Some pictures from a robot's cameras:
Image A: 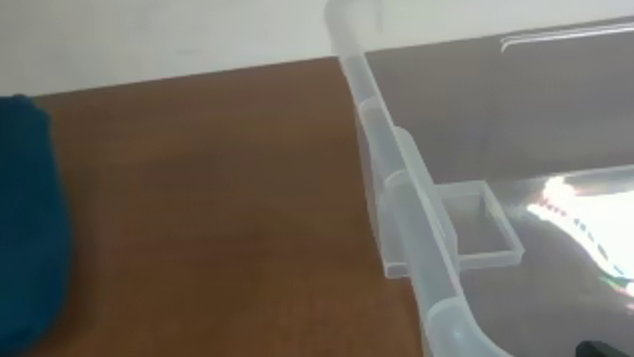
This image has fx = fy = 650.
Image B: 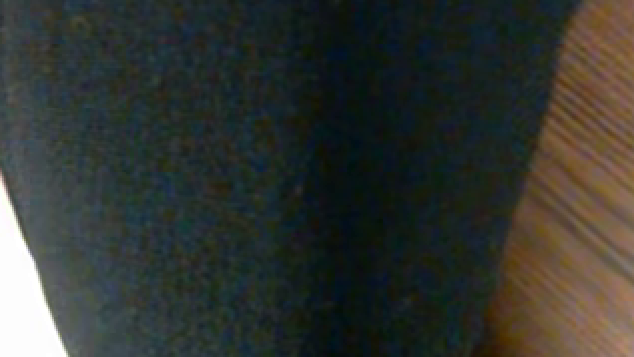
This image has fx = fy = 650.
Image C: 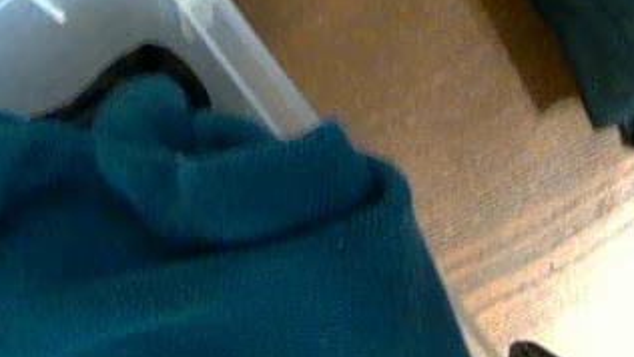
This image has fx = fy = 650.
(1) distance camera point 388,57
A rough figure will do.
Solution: about 273 mm
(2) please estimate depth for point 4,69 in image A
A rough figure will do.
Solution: about 591 mm
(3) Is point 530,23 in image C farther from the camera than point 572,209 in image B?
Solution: yep
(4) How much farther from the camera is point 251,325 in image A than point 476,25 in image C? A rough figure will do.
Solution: 64 mm
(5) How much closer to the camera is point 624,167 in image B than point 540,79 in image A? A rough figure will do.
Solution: 204 mm
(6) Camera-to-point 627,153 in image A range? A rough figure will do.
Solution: about 419 mm
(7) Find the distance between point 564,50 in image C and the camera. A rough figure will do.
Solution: about 257 mm
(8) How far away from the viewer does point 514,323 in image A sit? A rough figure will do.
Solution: about 329 mm
